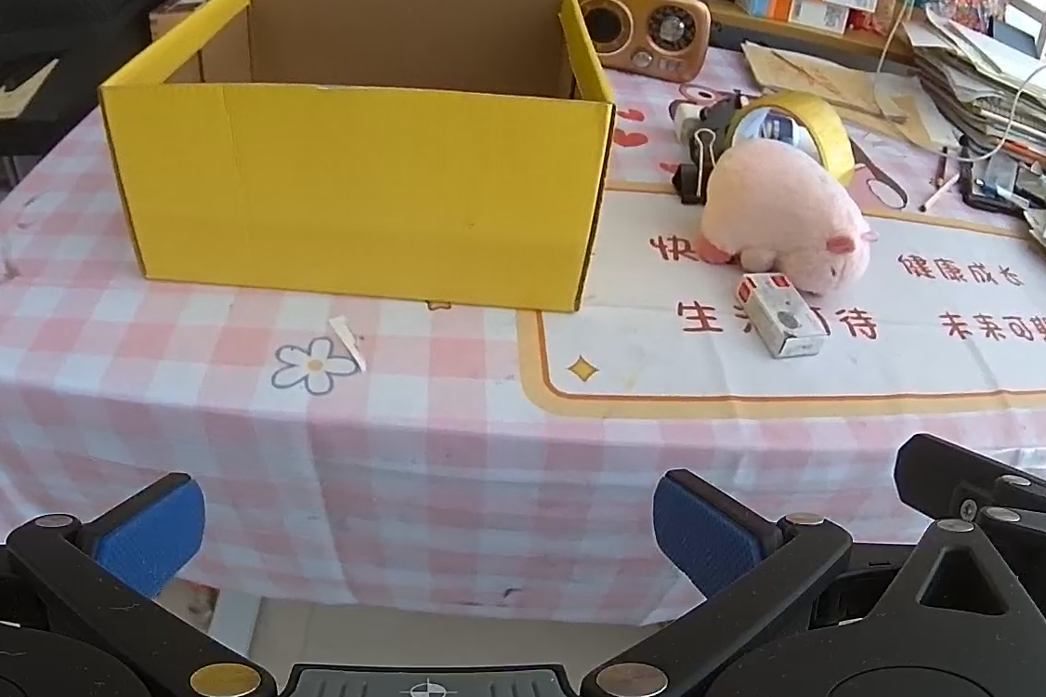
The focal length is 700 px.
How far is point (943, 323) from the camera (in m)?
0.363
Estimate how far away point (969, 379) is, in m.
0.324
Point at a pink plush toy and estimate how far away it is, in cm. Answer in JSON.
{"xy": [777, 211], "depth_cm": 35.3}
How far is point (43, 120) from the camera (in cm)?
52.0
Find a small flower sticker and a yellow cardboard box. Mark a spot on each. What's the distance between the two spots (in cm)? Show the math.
Small flower sticker: at (318, 366), depth ≈ 32.3 cm
Yellow cardboard box: at (328, 136), depth ≈ 30.0 cm
Difference across the image ≈ 10.4 cm
Depth difference = 32.3 − 30.0 = 2.3 cm
Distance = √(difference across the image² + depth difference²) = √(10.4² + 2.3²) = 10.7 cm
